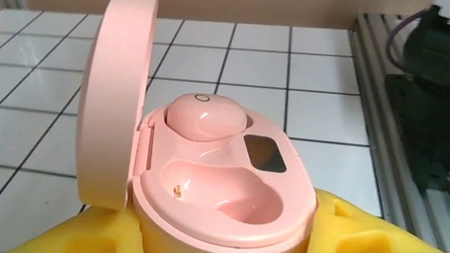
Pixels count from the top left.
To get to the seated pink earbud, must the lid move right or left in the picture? Right
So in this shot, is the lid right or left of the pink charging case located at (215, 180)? Left
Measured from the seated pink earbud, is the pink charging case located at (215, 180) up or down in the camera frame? Down
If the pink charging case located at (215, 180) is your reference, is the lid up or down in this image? Up
